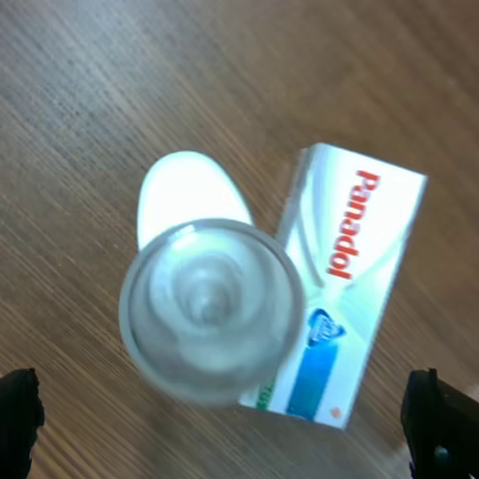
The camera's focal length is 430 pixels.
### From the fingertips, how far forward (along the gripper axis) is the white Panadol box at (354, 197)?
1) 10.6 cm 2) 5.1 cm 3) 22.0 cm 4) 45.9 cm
1)

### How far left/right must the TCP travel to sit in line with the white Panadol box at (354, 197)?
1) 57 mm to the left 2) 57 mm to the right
2)

